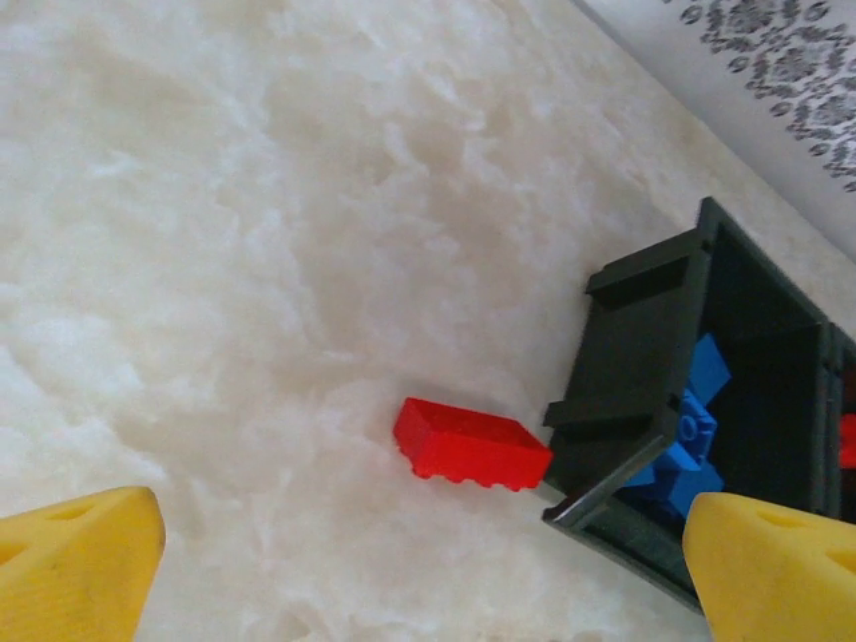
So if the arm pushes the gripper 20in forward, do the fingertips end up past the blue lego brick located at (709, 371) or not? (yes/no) yes
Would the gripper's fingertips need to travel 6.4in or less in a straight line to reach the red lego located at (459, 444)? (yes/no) yes
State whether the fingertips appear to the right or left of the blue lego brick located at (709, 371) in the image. left
